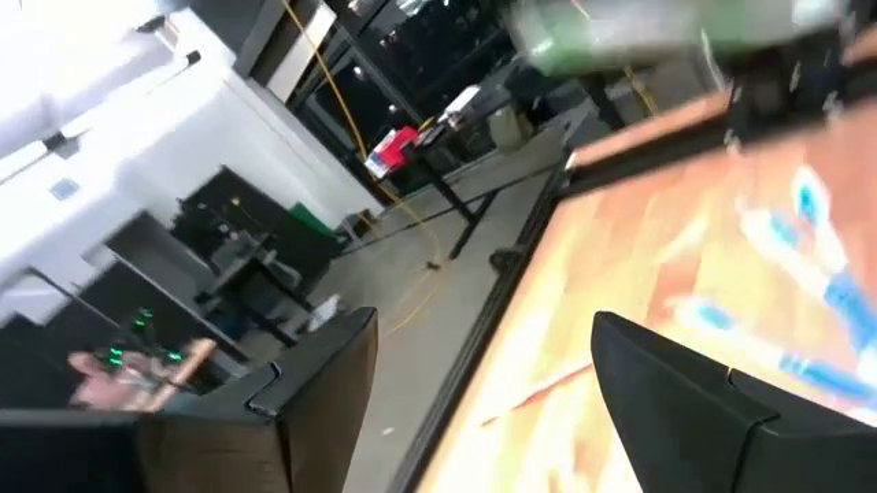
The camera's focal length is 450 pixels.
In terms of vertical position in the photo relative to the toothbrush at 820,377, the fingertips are further up.
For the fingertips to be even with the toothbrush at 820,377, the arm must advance 19.2 centimetres.
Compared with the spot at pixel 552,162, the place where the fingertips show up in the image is lower.
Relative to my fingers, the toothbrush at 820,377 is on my right.
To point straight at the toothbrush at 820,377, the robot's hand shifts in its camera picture down.
